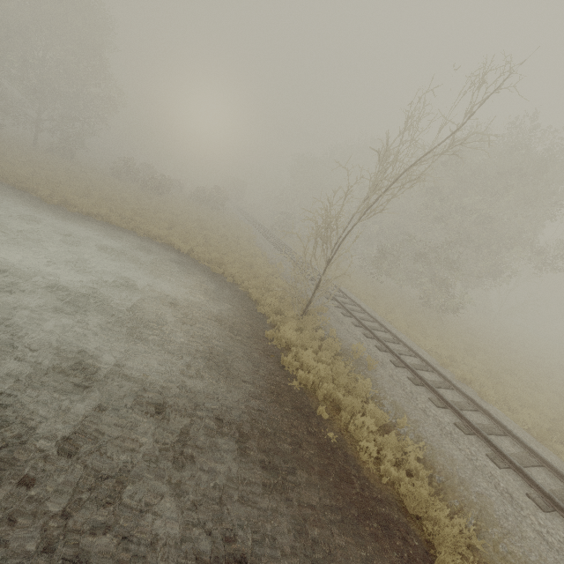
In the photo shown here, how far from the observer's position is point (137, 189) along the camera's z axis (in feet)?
99.5

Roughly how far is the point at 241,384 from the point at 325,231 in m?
6.91

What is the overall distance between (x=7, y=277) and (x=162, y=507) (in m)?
8.54

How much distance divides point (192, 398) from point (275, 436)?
2.11 meters

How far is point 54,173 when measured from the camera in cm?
2303

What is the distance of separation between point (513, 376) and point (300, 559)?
1662 centimetres

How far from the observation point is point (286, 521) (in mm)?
4812

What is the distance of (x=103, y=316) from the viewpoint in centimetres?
839

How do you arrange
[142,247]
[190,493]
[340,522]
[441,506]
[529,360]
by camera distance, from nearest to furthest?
[190,493], [340,522], [441,506], [142,247], [529,360]

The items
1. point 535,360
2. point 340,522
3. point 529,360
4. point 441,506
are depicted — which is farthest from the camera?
point 535,360

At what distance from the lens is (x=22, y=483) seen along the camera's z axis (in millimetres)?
4066

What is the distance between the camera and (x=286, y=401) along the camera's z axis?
7.64 meters

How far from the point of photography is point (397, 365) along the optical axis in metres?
10.5

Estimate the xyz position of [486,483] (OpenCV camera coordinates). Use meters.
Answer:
(4.76, 4.67, 6.55)

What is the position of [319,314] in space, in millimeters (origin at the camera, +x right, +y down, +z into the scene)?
(1798, 1544, 13539)

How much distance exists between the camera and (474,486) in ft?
20.7

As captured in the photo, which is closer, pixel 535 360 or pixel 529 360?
pixel 529 360

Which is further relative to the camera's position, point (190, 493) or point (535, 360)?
point (535, 360)

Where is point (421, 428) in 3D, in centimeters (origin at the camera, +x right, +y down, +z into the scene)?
(382, 401, 771)

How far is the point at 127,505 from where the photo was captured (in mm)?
4254

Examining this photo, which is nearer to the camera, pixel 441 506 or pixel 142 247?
pixel 441 506

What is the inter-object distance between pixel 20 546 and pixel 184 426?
2.67m
